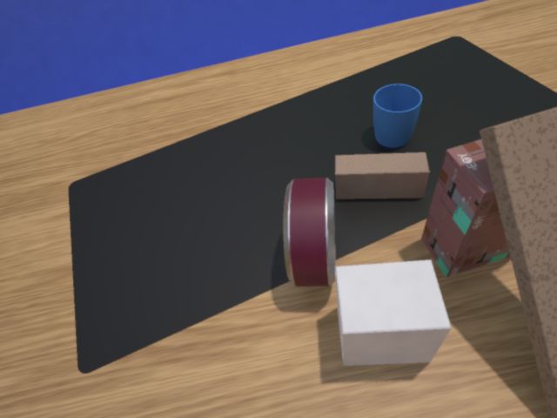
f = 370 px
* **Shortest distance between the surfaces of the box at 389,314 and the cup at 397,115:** 172 mm
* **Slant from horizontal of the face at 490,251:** 90°
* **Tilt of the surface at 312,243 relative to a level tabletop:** 45°
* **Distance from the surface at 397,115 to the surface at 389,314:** 213 mm
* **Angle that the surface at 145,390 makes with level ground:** 0°
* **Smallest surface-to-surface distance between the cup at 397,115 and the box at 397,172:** 41 mm
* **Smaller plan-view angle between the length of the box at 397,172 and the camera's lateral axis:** 6°
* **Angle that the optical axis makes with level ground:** 51°
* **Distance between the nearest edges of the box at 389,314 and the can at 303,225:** 5 mm
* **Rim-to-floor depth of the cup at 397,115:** 46 mm
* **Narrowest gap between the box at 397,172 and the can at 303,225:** 26 mm
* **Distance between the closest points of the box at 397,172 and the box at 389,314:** 106 mm
